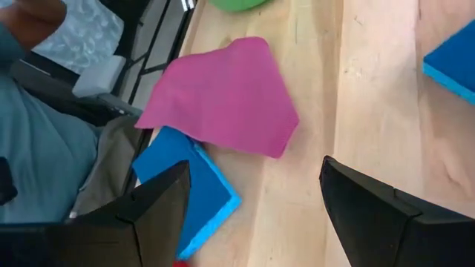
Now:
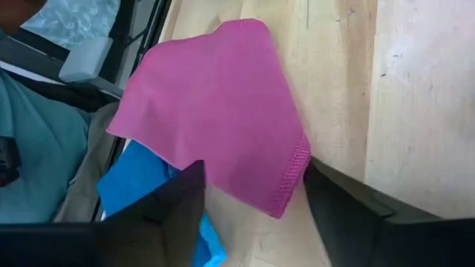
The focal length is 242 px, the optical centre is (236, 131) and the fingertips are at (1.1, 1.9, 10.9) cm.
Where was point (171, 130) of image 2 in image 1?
[194, 116]
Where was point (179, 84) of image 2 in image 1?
[200, 85]
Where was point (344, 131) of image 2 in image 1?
[320, 109]
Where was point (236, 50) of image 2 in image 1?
[245, 59]
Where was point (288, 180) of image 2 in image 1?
[284, 133]
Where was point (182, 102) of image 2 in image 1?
[204, 98]
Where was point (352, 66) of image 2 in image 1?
[326, 67]
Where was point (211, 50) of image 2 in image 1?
[225, 59]
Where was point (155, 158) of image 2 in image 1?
[183, 138]
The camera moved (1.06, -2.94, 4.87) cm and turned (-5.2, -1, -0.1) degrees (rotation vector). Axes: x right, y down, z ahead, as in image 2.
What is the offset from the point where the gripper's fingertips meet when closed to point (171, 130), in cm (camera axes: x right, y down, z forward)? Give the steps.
In image 1: (194, 116)
Lens distortion: small
Corrected for the turn = (194, 116) rotated by (5.2, 1, 0.1) degrees = (198, 94)
Disparity in y = 94 − 130 = -36 px
Pixels from centre = 94 − 131 = -37 px
Depth = (focal length × move down − pixels from centre × move ahead) / disparity = (242 × (-2.94) − (-37) × 4.87) / (-36) = (-711.48 − (-180.19)) / (-36) = -531.29 / (-36) = 14.8 cm
Right of the camera = (x − centre x) × depth / focal length = (171 − 236) × 14.8 / 242 = -4.0 cm
Down from the camera = (y − centre y) × depth / focal length = (130 − 131) × 14.8 / 242 = -0.1 cm
Offset = (right, down, depth) − fingertips = (-4.0, -0.1, 14.8) − (1.1, 1.9, 10.9) = (-5.1, -2.0, 3.9) cm
Between the fingers? no
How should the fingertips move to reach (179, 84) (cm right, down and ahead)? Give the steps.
In image 1: (200, 85)
Lens distortion: small
Corrected for the turn = (200, 85) rotated by (5.2, 1, 0.1) degrees = (204, 62)
Disparity in x = 204 − 179 = 25 px
Pixels from centre = 204 − 236 = -32 px
Depth = (focal length × move right − pixels from centre × move ahead) / disparity = (242 × 1.06 − (-32) × 4.87) / 25 = (256.52 − (-155.84)) / 25 = 412.36 / 25 = 16.5 cm
Right of the camera = (x − centre x) × depth / focal length = (179 − 236) × 16.5 / 242 = -3.9 cm
Down from the camera = (y − centre y) × depth / focal length = (84 − 131) × 16.5 / 242 = -3.2 cm
Offset = (right, down, depth) − fingertips = (-3.9, -3.2, 16.5) − (1.1, 1.9, 10.9) = (-5.0, -5.1, 5.6) cm
Between the fingers? no
